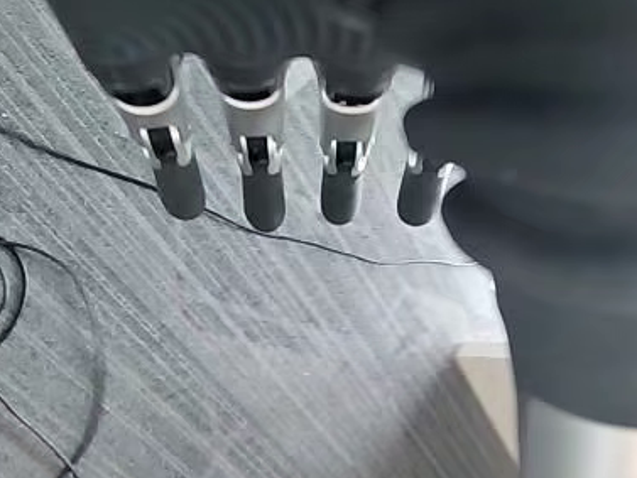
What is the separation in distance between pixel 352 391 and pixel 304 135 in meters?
0.492

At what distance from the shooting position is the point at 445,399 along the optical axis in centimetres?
122.8

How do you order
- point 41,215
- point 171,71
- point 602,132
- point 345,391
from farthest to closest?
point 345,391, point 41,215, point 171,71, point 602,132

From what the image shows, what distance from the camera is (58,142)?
691 millimetres

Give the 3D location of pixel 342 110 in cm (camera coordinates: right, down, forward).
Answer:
(0.6, -3.3, 14.7)

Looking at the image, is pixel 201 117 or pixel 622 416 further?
pixel 201 117

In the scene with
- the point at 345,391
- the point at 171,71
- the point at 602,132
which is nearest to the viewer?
the point at 602,132

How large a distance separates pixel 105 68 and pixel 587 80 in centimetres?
9.5

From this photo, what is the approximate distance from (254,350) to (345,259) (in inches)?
10.99

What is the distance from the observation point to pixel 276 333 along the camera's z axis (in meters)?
0.889

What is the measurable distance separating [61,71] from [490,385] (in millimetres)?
1116

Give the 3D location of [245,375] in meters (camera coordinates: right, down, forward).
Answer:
(-0.120, 0.224, 0.833)

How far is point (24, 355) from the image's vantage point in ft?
2.050

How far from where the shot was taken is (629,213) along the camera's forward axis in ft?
0.151

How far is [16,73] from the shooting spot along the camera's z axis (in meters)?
0.672

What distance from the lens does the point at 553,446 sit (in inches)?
2.40

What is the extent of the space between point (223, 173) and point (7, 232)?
318 mm

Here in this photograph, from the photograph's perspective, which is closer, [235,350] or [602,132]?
[602,132]

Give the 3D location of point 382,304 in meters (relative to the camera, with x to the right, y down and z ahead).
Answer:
(0.136, 0.141, 1.097)

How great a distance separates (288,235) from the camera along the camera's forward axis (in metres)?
0.932

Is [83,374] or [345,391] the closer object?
[83,374]

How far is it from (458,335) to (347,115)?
4.041 feet

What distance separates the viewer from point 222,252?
0.833m
